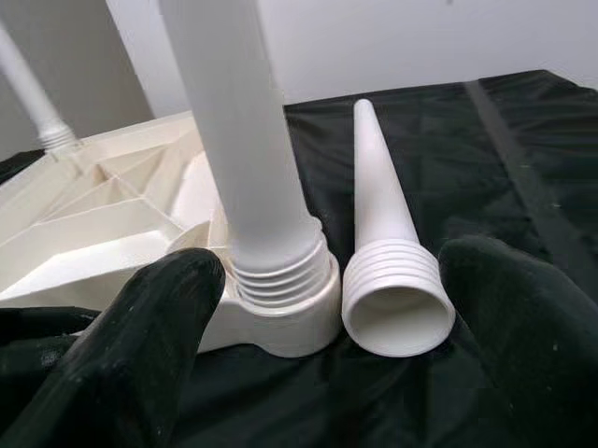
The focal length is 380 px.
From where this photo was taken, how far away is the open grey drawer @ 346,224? I can't find the open grey drawer in this picture.
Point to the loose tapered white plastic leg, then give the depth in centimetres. 389,252, 17.6 centimeters
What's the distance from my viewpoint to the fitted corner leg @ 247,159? 14.3 centimeters
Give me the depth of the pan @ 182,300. I can't spot any pan.
